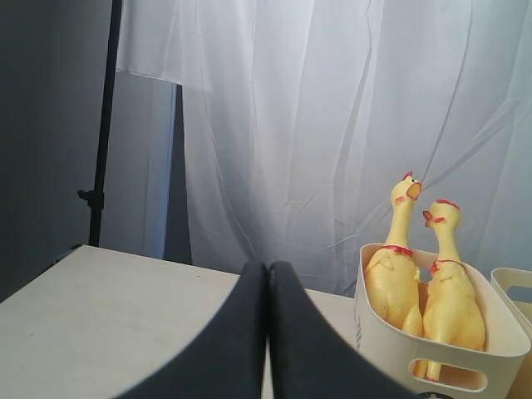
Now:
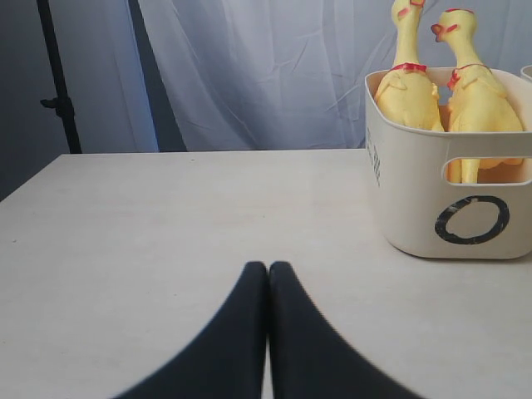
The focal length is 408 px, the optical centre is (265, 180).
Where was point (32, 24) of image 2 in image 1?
[86, 115]
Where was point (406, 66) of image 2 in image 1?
[396, 248]
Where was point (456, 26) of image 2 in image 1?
[443, 219]
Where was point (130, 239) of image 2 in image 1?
[130, 355]
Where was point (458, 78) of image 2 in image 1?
[438, 269]
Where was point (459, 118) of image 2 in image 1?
[433, 308]
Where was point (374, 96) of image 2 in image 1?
[365, 268]
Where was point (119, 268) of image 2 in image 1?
[116, 384]
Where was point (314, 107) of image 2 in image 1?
[314, 244]
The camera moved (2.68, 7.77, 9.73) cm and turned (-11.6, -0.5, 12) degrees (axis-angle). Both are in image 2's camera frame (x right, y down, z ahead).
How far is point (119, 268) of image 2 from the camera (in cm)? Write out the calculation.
Match in image 1: (116, 384)
Lens distortion: small
With the camera's turn undone = (116, 384) rotated by (11.6, 0.5, -12) degrees = (165, 312)
Shift in x = 165 - 119 = 46 px
Pixels from centre = 165 - 265 = -100 px
Depth = (focal length · move right - pixels from centre · move ahead) / shift = (408 · 2.68 - (-100) · 9.73) / 46 = (1093.44 - (-973)) / 46 = 2066.44 / 46 = 44.9 cm
